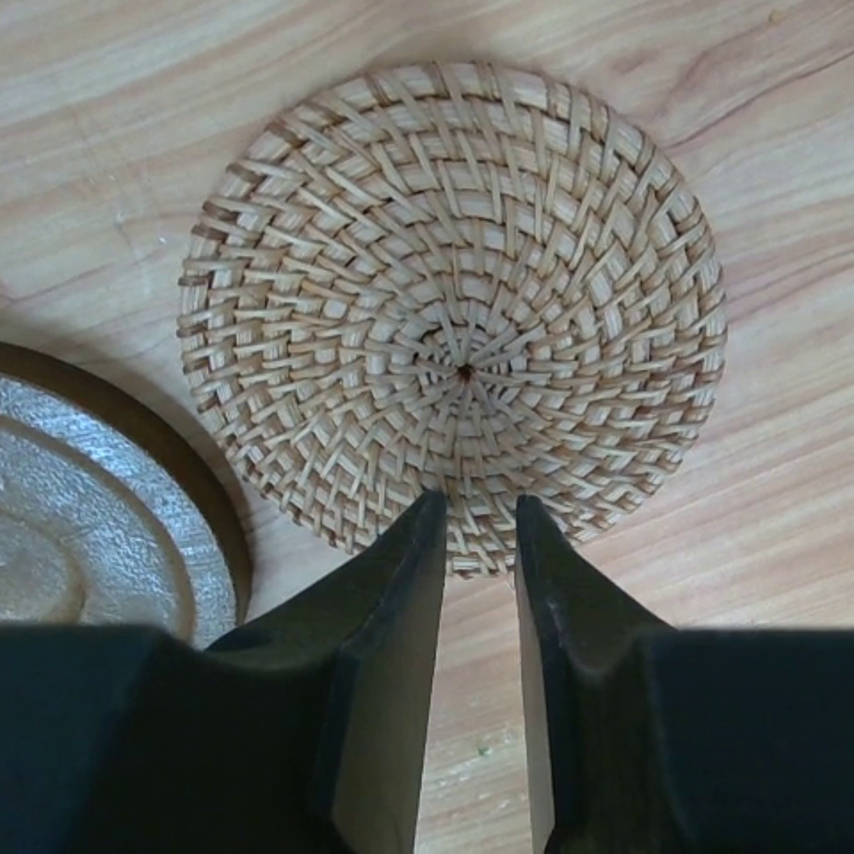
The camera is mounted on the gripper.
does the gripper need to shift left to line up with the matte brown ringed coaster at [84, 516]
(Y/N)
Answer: Y
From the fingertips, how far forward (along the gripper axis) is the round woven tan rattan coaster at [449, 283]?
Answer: 23 millimetres forward.
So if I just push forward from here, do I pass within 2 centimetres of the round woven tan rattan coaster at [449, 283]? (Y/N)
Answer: N
